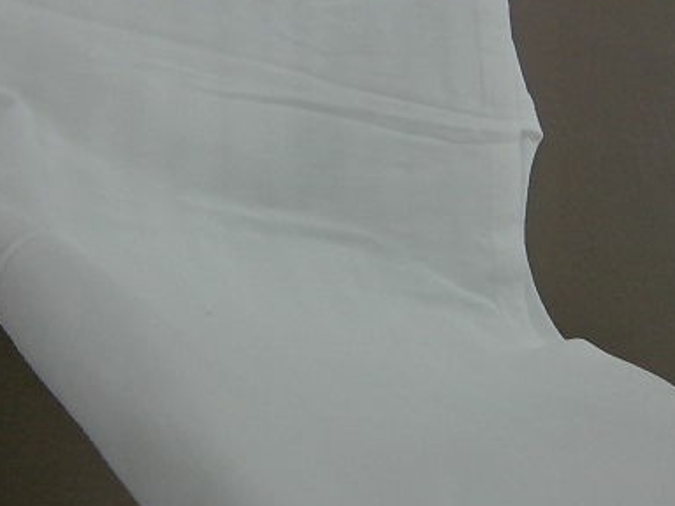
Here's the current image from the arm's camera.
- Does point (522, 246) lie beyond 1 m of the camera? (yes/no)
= no
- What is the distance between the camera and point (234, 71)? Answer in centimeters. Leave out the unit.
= 42.2
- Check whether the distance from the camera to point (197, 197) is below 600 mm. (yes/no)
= yes
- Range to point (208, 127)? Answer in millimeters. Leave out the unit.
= 409
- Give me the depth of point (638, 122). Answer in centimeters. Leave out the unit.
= 57.2
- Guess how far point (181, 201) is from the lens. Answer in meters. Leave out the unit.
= 0.397
